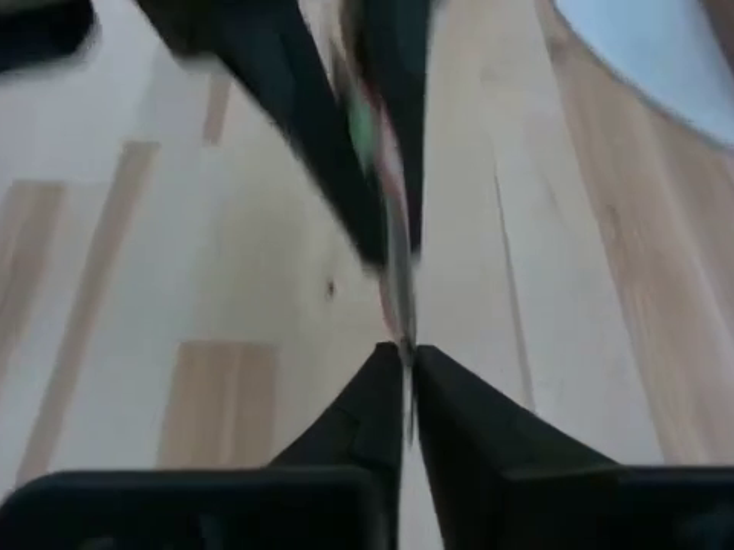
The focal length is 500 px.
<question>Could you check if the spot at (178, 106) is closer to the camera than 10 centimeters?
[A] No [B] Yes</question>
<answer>[A]</answer>
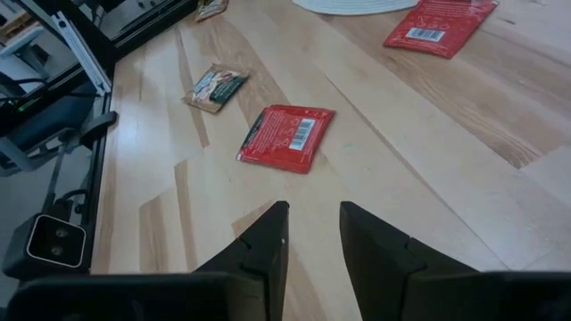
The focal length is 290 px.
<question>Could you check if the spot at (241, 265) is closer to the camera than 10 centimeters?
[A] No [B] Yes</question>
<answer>[B]</answer>
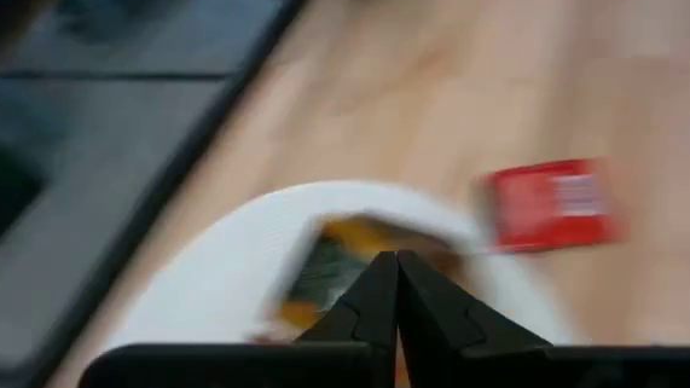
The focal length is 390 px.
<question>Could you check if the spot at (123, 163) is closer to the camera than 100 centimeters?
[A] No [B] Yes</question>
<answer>[A]</answer>
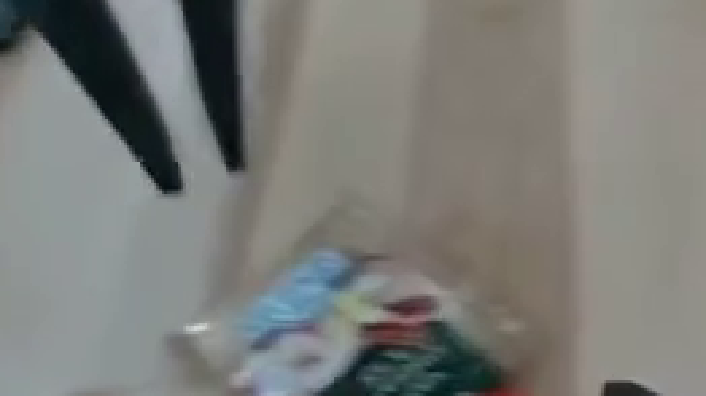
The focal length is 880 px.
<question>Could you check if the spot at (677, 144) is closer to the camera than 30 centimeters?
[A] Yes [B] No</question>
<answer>[A]</answer>
